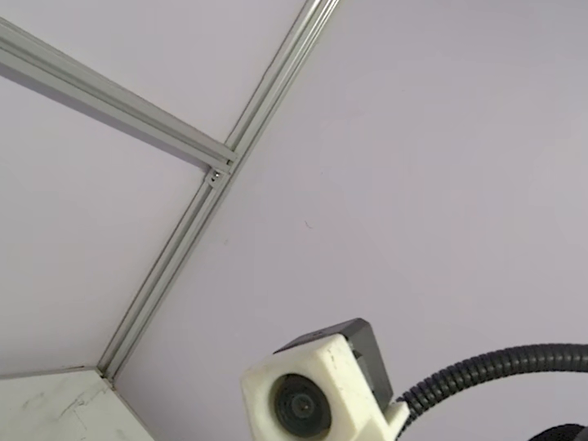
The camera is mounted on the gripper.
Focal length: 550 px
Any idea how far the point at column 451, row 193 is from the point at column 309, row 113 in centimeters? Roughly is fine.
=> 23
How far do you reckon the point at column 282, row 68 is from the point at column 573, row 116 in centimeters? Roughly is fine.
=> 39
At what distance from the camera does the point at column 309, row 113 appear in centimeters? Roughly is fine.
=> 84
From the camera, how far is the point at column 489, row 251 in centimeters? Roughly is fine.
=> 72
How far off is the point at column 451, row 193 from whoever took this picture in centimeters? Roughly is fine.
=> 75
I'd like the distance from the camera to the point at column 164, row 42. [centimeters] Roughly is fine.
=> 65
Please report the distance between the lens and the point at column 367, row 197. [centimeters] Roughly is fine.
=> 79
